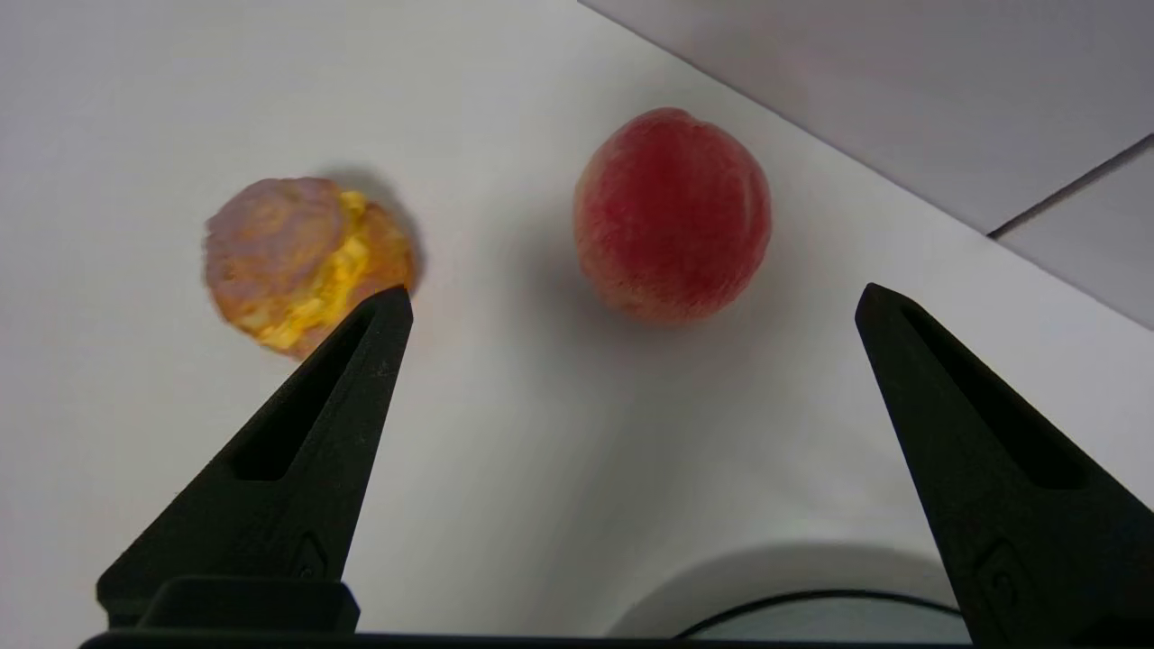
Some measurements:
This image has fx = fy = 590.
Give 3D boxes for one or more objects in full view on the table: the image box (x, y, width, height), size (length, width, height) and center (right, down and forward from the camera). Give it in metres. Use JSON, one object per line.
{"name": "red peach", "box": [573, 108, 198, 216], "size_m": [0.066, 0.060, 0.088], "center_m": [0.033, -0.028, 0.227]}

